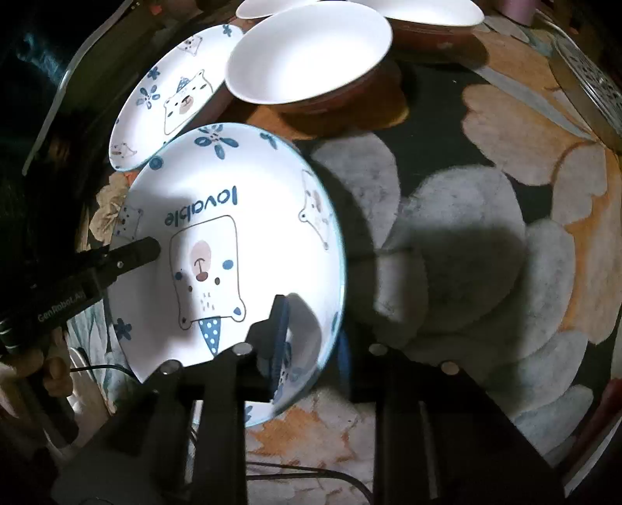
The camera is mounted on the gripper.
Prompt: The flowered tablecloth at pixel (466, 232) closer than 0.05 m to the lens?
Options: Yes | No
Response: No

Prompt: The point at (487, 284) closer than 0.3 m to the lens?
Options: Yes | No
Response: Yes

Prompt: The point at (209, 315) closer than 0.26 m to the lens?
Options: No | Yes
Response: Yes

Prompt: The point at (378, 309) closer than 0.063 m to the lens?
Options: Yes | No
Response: No

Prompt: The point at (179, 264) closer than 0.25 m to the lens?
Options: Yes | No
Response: Yes

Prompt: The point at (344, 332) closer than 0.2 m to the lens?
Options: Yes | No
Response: Yes

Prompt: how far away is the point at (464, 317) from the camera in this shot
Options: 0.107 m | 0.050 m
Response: 0.107 m

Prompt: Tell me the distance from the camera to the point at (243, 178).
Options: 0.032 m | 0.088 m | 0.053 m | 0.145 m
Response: 0.145 m

